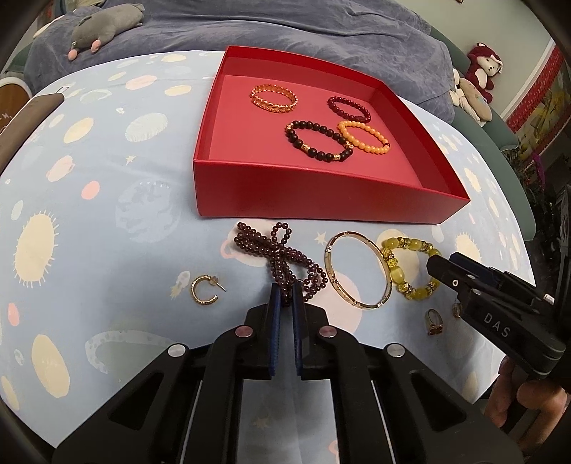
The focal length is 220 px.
Estimate the distance from the camera to the spot at [340, 231]. [cm] Just the number.
Answer:
16.3
Now find how far the spot at [115, 183] is from the spot at [390, 337]. [cm] Just the number.
Answer:
24.1
Give the 3D distance separating the spot at [297, 250] and the spot at [304, 406]. [cm] Just the number.
Answer:
10.1
Tell me: the spot at [304, 406] or the spot at [297, 250], which is nearer the camera?
Answer:
spot at [304, 406]
Camera-wise, the spot at [363, 361] or the spot at [390, 337], which is closer?
Answer:
spot at [363, 361]
